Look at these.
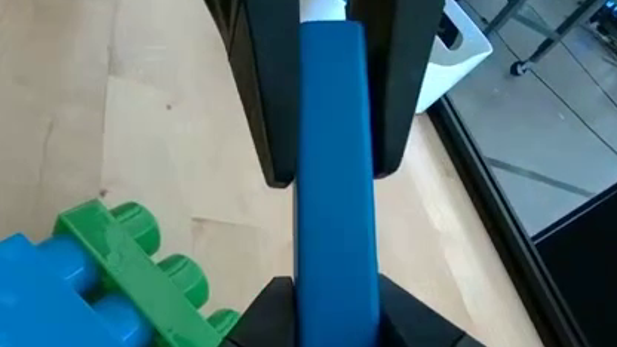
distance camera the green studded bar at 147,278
0.6 ft
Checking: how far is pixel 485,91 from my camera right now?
10.6 ft
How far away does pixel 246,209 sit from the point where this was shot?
0.9 ft
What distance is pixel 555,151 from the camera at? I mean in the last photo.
10.3 ft
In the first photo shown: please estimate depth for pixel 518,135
9.9 ft
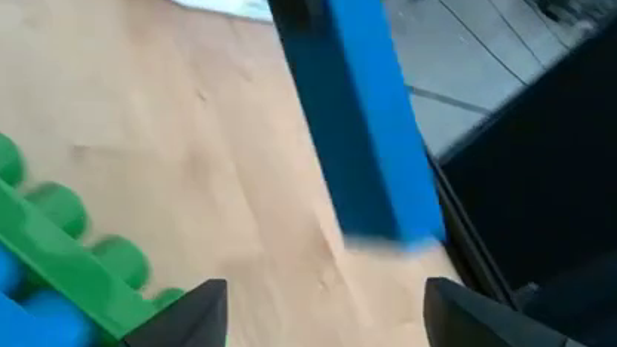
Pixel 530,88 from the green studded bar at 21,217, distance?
4.7 ft
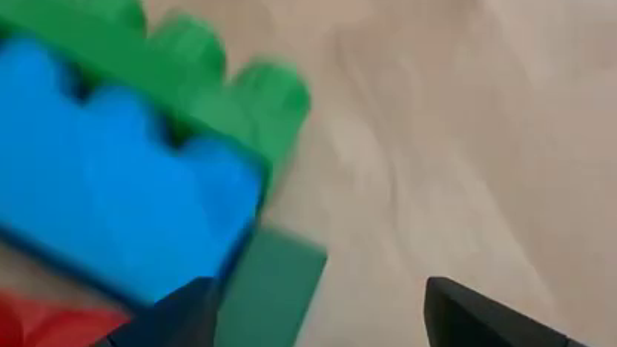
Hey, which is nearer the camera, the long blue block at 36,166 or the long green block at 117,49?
the long blue block
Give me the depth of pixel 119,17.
0.5 ft
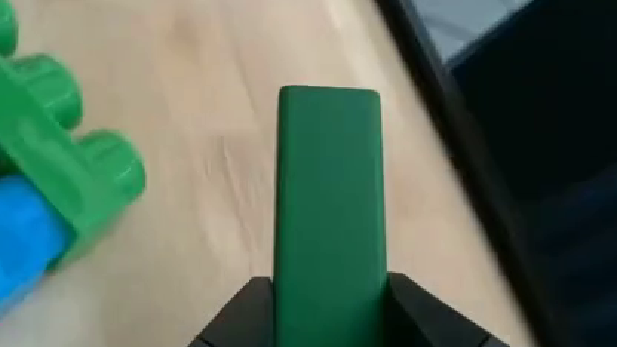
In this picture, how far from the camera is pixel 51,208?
0.4 ft
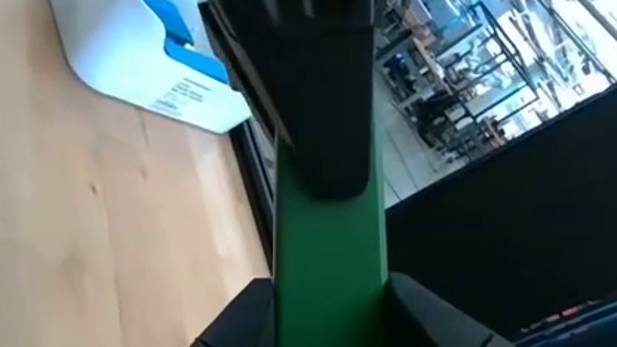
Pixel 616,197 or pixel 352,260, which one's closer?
pixel 352,260
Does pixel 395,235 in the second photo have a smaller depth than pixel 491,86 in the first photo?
yes
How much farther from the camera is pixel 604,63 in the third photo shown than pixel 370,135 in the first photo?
0.4 ft
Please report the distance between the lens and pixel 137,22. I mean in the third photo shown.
0.5 ft
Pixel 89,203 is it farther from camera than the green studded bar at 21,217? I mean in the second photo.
yes
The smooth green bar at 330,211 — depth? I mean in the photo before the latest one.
0.3 ft
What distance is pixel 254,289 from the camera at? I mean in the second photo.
0.8 ft
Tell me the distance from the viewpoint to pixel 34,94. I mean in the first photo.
0.8 ft
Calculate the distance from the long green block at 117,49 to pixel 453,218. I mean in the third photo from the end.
0.4 ft
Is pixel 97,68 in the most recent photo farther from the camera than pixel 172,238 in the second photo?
yes
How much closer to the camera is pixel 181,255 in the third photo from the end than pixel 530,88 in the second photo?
4.2 ft
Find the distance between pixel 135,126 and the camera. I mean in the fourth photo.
0.6 ft
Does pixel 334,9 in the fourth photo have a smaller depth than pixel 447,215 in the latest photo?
yes
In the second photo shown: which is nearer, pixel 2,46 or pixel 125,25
pixel 2,46
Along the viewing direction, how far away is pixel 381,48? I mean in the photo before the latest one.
1.2 ft
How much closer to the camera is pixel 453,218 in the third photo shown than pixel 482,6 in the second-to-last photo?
10.6 ft
